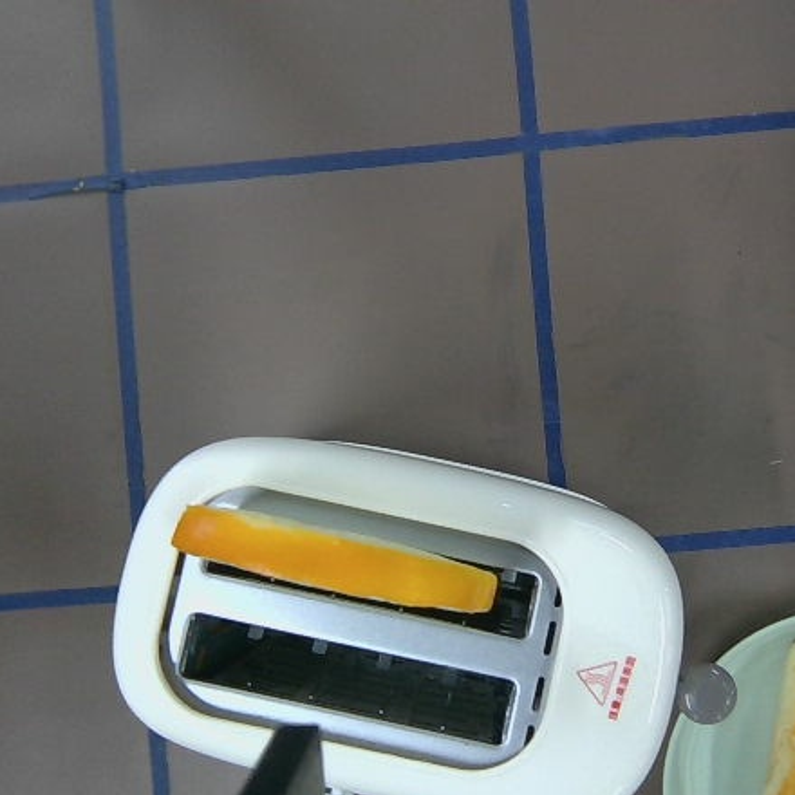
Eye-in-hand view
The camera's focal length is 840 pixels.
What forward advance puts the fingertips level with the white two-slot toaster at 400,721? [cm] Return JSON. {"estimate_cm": 16.2}
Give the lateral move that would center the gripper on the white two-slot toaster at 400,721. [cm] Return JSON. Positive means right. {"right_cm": -5.5}
